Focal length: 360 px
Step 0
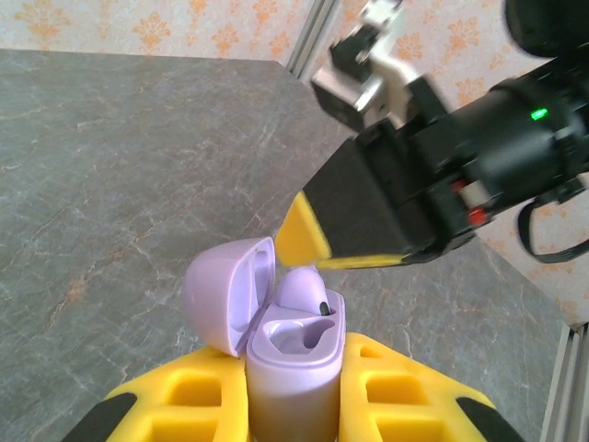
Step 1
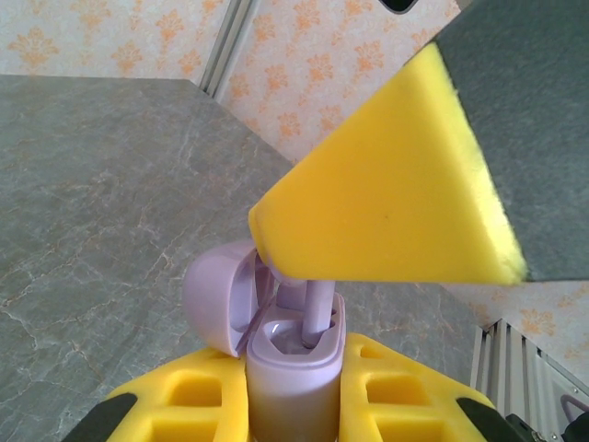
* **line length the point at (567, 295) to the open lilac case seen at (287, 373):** 68 centimetres
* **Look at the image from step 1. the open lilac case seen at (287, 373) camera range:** 7 centimetres
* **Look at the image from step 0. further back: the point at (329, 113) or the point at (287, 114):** the point at (287, 114)
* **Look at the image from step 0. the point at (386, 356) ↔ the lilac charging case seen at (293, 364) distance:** 2 centimetres
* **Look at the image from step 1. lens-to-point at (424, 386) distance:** 6 centimetres
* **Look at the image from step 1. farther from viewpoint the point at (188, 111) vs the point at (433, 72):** the point at (188, 111)
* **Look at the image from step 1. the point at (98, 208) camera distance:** 38 centimetres
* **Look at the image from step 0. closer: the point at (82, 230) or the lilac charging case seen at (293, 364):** the lilac charging case seen at (293, 364)
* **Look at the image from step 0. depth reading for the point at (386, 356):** 8 centimetres
